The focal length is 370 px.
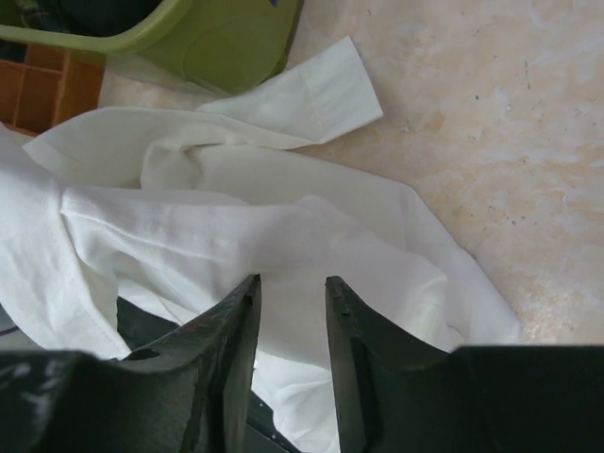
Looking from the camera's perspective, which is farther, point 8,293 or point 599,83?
point 599,83

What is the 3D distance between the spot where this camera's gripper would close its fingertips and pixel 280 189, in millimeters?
240

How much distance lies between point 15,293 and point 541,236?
1.122ft

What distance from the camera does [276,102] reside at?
15.24 inches

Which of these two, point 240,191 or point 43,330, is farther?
point 240,191

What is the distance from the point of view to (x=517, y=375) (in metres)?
0.033

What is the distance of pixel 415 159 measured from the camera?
0.330m

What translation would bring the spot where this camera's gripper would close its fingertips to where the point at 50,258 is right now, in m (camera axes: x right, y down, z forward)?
(-0.105, -0.008, 0.009)

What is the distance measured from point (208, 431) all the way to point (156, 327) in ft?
1.381

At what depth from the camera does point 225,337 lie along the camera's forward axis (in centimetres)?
8.6

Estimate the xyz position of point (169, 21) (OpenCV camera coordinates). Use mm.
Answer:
(-85, -133, 234)

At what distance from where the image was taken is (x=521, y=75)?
297mm

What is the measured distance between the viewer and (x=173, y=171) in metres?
0.392

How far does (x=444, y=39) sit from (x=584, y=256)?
0.213 metres

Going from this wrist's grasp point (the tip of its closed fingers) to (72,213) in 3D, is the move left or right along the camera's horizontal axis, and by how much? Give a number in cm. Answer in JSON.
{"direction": "left", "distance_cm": 9.0}

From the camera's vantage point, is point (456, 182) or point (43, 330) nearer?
point (43, 330)

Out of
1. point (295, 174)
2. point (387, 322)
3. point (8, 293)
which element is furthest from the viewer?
point (295, 174)

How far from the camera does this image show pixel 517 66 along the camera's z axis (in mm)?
298

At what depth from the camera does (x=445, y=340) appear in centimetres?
29.0

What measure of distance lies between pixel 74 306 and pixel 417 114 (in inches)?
11.72

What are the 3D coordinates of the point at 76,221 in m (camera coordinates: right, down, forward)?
(-0.092, -0.003, 0.150)

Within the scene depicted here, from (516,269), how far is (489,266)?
0.020 meters

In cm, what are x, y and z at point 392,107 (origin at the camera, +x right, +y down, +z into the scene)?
(8.3, -11.3, 33.9)

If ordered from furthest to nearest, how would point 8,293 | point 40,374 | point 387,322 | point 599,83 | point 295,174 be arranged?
point 295,174
point 599,83
point 8,293
point 387,322
point 40,374

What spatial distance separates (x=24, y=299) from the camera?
0.163 meters

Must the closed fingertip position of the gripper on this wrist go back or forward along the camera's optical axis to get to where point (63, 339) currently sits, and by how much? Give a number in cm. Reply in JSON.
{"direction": "forward", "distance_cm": 1.9}

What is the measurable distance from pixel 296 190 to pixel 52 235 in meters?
0.245
